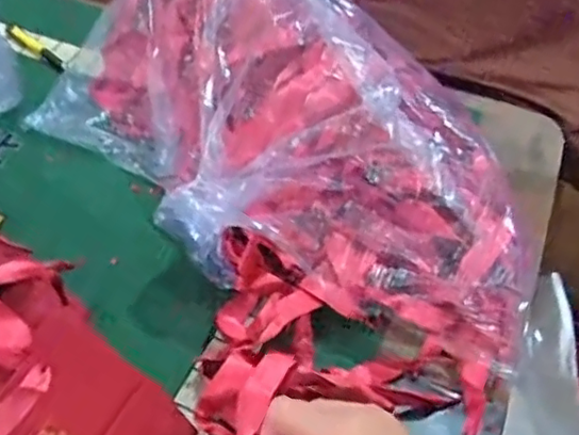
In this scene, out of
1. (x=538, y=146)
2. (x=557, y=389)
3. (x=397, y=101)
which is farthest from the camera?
(x=557, y=389)

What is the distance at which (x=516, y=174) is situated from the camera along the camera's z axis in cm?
61.2

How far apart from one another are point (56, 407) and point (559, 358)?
56.2 cm

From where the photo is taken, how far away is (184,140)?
588mm

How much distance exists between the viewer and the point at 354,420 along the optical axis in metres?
0.40

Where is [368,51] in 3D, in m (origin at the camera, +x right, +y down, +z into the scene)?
(0.065, -0.134, 0.536)

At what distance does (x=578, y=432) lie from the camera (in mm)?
724

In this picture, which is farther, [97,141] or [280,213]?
[97,141]

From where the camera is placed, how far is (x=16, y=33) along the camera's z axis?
0.78m

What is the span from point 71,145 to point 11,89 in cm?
7.5

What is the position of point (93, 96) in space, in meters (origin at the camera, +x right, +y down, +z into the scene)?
(-0.197, -0.121, 0.672)

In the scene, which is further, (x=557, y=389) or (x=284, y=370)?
(x=557, y=389)

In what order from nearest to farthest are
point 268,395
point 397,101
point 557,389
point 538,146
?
point 268,395 < point 397,101 < point 538,146 < point 557,389

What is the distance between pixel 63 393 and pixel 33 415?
0.02 metres

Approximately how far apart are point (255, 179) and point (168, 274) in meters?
0.12

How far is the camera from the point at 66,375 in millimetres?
403

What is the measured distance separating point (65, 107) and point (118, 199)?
11.6cm

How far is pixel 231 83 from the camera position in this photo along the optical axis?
0.56m

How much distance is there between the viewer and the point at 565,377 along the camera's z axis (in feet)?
2.38

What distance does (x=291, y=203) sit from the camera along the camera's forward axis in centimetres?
53.6

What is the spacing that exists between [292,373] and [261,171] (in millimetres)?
159

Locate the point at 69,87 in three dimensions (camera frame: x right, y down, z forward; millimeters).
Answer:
(-225, -132, 686)
